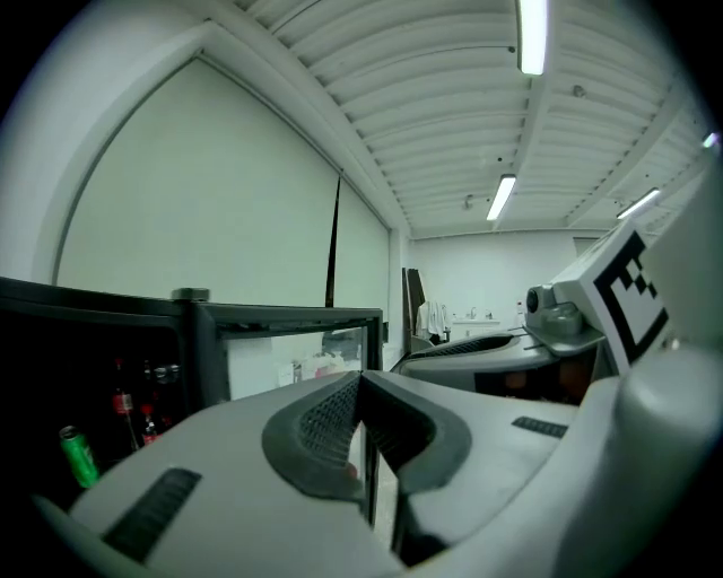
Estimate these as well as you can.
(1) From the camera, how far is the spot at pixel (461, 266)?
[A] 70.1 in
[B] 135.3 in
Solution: B
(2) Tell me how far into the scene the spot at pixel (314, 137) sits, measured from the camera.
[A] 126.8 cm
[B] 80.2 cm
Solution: A
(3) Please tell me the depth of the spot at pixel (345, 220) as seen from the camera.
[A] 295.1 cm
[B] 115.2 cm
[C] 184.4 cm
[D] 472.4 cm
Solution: C
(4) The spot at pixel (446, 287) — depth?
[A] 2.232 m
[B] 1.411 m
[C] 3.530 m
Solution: C
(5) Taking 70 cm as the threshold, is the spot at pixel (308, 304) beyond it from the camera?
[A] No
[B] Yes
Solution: B
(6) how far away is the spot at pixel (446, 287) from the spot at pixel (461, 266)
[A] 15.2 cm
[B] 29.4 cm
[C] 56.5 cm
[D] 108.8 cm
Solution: C
